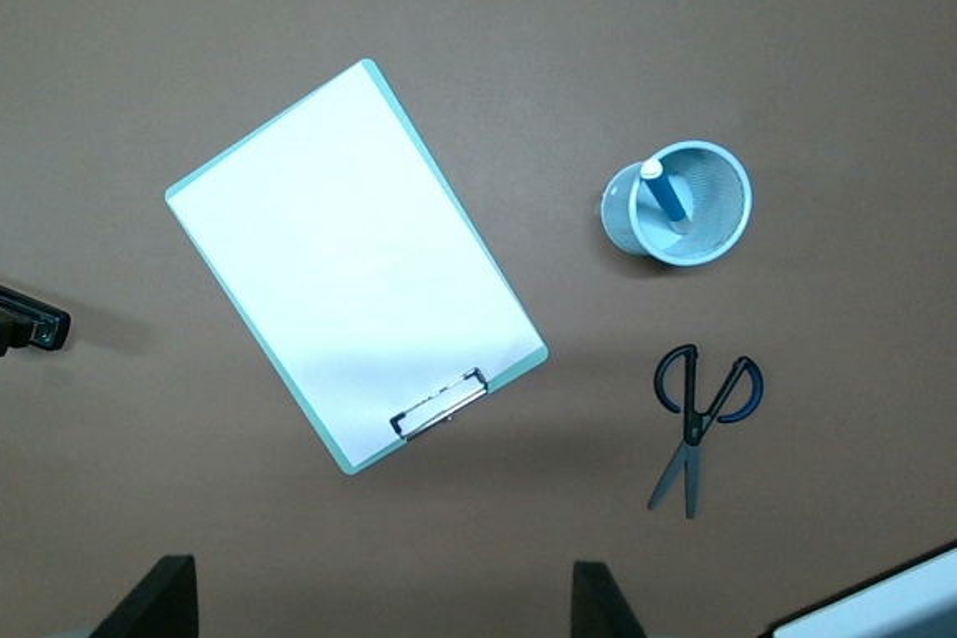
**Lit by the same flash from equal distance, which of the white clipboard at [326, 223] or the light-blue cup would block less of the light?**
the light-blue cup

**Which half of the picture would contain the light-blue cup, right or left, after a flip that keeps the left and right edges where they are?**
right

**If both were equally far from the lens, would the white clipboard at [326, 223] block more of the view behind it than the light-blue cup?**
yes

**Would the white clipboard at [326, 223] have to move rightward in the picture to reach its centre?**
yes

